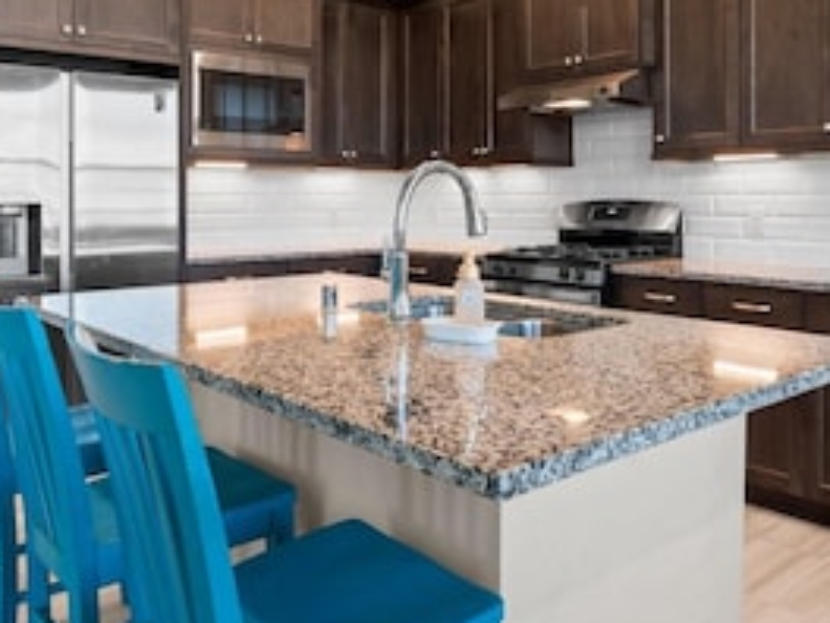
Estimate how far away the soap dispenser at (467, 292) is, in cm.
186.6
